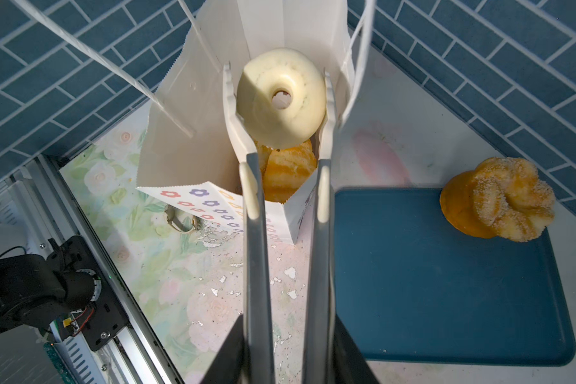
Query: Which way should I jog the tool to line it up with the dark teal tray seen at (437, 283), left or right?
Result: Right.
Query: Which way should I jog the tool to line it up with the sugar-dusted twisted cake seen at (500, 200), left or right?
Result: Right.
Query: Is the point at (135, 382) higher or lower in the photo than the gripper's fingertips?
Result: Lower.
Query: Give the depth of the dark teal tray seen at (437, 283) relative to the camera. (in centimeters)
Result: 37.7 cm.
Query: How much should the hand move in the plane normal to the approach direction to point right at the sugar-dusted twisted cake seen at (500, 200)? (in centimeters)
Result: 31.9 cm to the right, then 5.2 cm down.
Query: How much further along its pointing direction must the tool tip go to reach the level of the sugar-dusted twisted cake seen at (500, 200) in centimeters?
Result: 21.8 cm.
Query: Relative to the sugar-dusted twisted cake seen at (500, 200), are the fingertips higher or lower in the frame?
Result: Lower.
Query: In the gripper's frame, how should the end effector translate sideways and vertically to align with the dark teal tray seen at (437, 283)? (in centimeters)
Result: 26.9 cm to the right, then 20.0 cm down.
